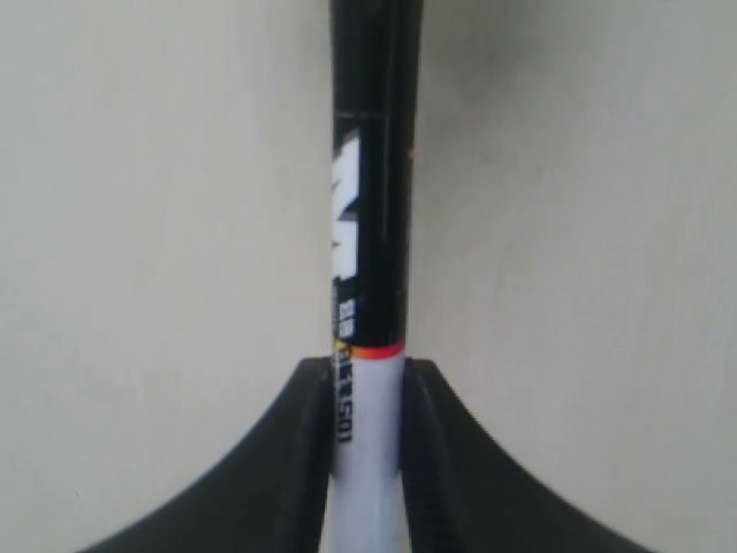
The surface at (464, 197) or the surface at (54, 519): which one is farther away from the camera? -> surface at (54, 519)
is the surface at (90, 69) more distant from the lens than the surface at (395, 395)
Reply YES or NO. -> YES
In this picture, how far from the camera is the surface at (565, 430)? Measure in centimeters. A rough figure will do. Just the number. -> 15
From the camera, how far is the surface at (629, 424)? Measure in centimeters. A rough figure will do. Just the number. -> 14
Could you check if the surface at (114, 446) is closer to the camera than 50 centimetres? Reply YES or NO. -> YES
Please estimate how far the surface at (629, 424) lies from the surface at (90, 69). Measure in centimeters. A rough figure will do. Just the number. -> 17
